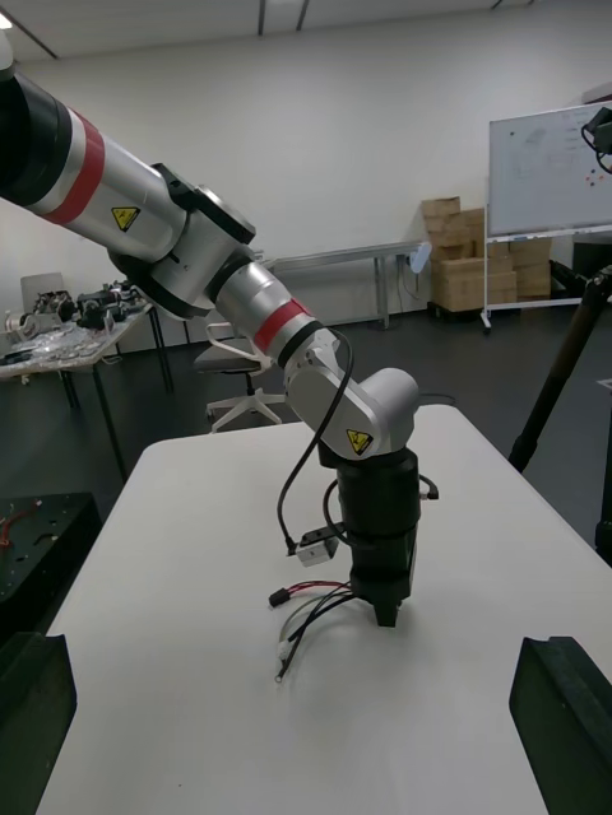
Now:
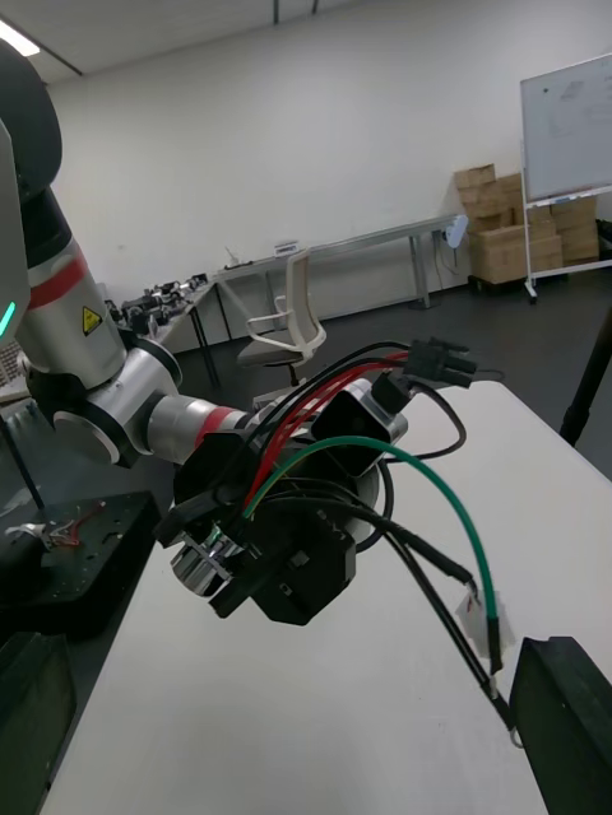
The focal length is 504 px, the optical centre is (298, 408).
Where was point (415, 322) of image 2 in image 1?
[373, 342]
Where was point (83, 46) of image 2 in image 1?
[59, 28]
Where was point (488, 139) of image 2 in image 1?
[456, 173]
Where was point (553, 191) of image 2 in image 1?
[513, 229]
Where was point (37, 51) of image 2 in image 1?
[9, 26]
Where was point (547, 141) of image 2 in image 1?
[510, 182]
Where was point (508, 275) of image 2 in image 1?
[465, 304]
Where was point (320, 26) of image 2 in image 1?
[303, 43]
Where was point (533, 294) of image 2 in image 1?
[487, 325]
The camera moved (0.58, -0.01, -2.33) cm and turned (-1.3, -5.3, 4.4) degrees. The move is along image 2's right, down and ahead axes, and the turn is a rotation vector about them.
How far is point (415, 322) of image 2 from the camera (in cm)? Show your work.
In image 1: (373, 342)
Lens distortion: small
With the camera's turn undone = (373, 342) rotated by (1.3, 5.3, -4.4) degrees = (416, 322)
Shift in x = 416 - 415 = 1 px, too small to triangulate
Depth ~ 439.7 cm
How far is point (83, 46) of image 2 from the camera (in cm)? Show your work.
In image 1: (59, 28)
Lens distortion: too large to triangulate
Depth ~ 367.9 cm
